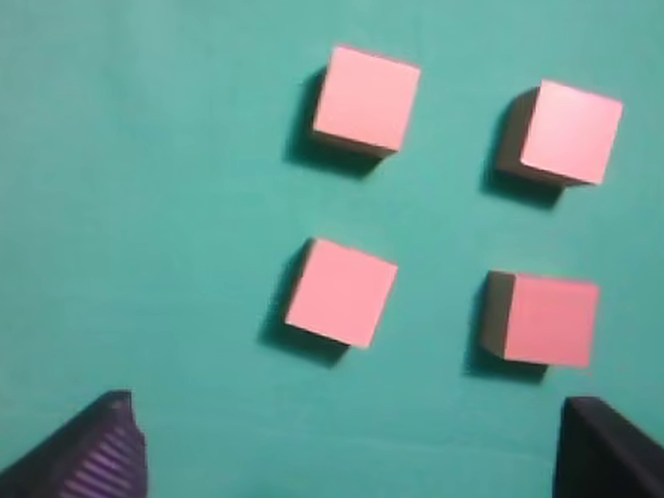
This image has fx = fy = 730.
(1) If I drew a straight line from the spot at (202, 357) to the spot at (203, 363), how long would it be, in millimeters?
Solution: 2 mm
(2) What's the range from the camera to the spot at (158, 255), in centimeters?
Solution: 26 cm
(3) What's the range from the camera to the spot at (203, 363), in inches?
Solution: 10 in
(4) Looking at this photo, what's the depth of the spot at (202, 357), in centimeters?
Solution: 26 cm
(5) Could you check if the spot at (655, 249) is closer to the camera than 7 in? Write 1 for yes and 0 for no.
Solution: 0
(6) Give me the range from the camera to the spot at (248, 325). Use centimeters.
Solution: 26 cm
